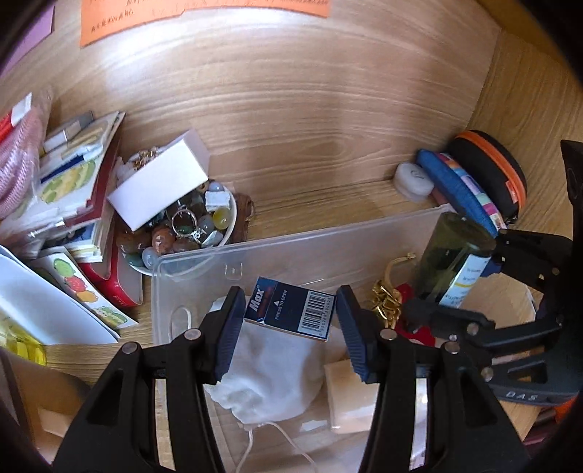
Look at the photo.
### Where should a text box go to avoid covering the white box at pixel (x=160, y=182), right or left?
Right

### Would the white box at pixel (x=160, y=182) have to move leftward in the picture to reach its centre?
No

